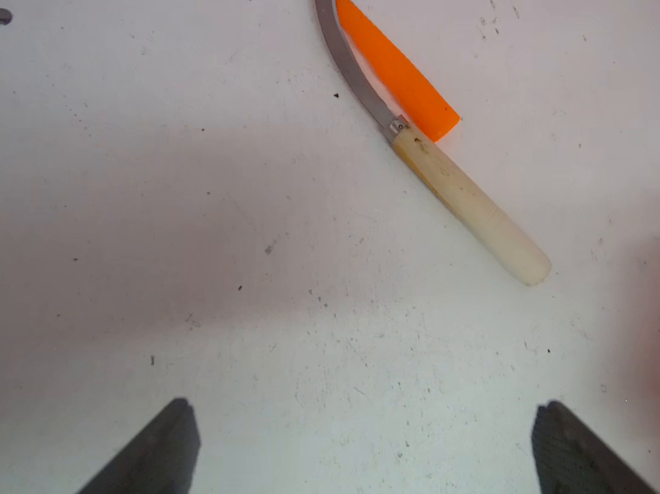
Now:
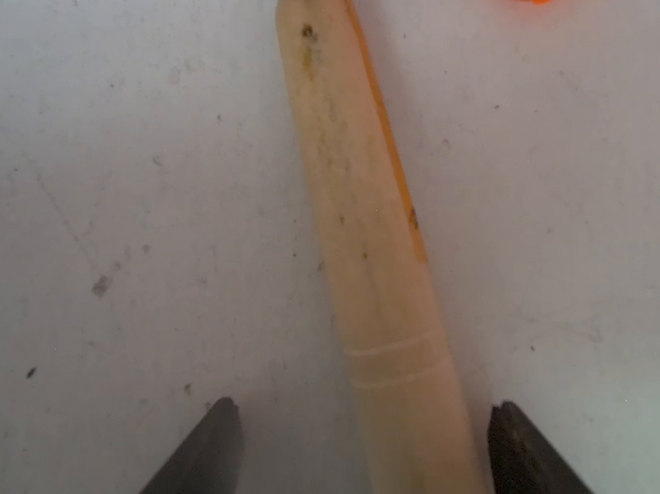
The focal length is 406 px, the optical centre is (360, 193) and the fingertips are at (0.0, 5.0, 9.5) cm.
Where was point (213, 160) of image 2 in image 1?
[312, 197]
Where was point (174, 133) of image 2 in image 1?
[294, 185]
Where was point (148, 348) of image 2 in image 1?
[291, 276]
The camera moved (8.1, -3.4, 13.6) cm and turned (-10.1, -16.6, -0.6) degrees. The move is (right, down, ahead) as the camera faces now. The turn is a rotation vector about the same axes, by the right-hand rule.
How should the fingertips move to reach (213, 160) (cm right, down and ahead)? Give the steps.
Same point in image 1: (312, 197)
Lens distortion: small
Corrected for the turn = (312, 197) rotated by (10.1, 16.6, 0.6) degrees = (431, 124)
Parallax in x = 431 - 213 = 218 px
Pixels from centre = 431 - 360 = 71 px
Depth = (focal length · move right - pixels from centre · move ahead) / parallax = (406 · 8.1 - 71 · 13.6) / 218 = (3288.6 - 965.6) / 218 = 2323 / 218 = 10.7 cm
Right of the camera = (x - centre x) · depth / focal length = (213 - 360) · 10.7 / 406 = -3.9 cm
Down from the camera = (y - centre y) · depth / focal length = (160 - 193) · 10.7 / 406 = -0.9 cm
Offset = (right, down, depth) - fingertips = (-3.9, -0.9, 10.7) - (0.0, 5.0, 9.5) = (-3.9, -5.9, 1.2) cm
Between the fingers? no
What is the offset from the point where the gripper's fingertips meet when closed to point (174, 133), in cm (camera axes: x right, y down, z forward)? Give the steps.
Same point in image 1: (294, 185)
Lens distortion: small
Corrected for the turn = (294, 185) rotated by (10.1, 16.6, 0.6) degrees = (413, 112)
Parallax in x = 413 - 174 = 239 px
Pixels from centre = 413 - 360 = 53 px
Depth = (focal length · move right - pixels from centre · move ahead) / parallax = (406 · 8.1 - 53 · 13.6) / 239 = (3288.6 - 720.8) / 239 = 2567.8 / 239 = 10.7 cm
Right of the camera = (x - centre x) · depth / focal length = (174 - 360) · 10.7 / 406 = -4.9 cm
Down from the camera = (y - centre y) · depth / focal length = (133 - 193) · 10.7 / 406 = -1.6 cm
Offset = (right, down, depth) - fingertips = (-4.9, -1.6, 10.7) - (0.0, 5.0, 9.5) = (-4.9, -6.6, 1.2) cm
Between the fingers? no
